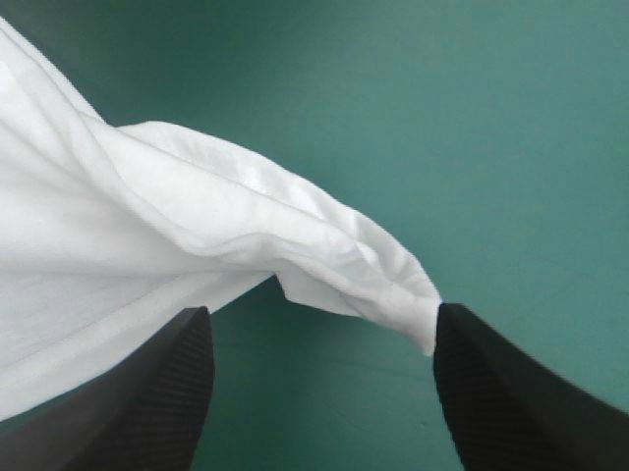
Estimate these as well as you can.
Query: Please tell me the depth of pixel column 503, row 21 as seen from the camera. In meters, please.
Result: 0.184 meters
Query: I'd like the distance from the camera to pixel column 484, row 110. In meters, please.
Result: 0.184 meters
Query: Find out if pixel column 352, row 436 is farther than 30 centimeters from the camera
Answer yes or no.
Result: No
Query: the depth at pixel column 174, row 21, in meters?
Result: 0.180 meters
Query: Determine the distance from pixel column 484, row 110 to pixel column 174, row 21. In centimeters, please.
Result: 12.0 centimeters
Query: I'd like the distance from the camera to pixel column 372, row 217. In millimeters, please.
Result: 184 millimeters
